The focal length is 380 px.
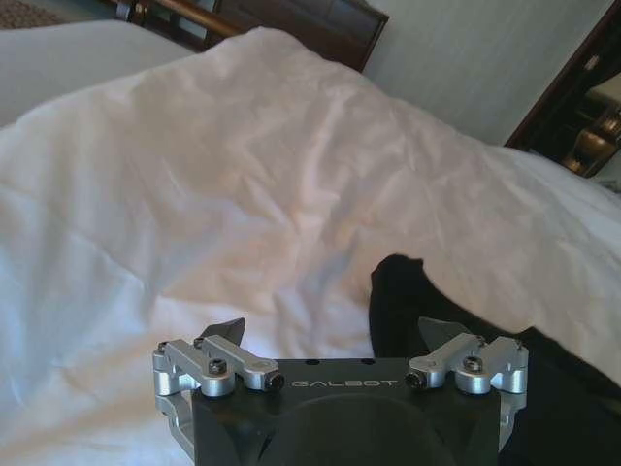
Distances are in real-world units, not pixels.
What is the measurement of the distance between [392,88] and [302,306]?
3423 millimetres

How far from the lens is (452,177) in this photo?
2.813 ft

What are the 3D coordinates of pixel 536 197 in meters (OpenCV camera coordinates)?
(0.592, -0.108, 1.005)

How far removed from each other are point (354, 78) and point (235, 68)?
700 millimetres

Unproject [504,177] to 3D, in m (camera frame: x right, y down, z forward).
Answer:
(0.568, -0.181, 1.126)

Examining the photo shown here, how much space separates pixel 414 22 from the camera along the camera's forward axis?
3.083m

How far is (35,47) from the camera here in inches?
34.13

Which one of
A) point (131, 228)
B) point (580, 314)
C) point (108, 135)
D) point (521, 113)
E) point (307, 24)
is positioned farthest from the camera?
point (521, 113)

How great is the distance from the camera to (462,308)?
0.391 meters

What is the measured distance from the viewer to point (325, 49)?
2.769 meters

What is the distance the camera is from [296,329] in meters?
0.275

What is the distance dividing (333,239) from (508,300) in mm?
249

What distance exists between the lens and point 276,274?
316mm

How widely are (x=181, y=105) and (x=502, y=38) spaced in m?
3.478

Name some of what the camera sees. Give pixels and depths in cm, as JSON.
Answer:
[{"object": "T-shirt", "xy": [398, 303], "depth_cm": 34.8}]

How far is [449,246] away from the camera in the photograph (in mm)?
525

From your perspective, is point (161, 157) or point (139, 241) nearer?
point (139, 241)

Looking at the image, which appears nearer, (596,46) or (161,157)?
(161,157)
